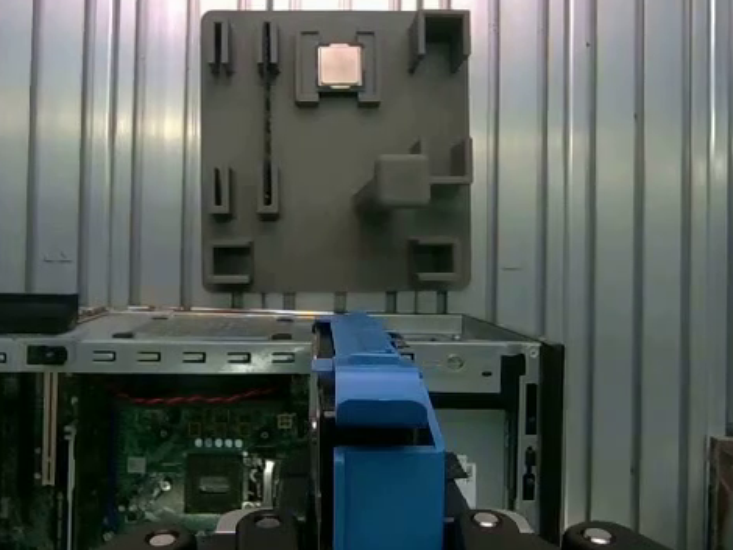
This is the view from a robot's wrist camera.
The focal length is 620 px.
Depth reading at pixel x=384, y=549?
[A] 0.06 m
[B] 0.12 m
B
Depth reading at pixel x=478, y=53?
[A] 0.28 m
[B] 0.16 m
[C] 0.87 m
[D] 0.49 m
D
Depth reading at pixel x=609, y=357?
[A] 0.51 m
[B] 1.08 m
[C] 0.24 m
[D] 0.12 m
A
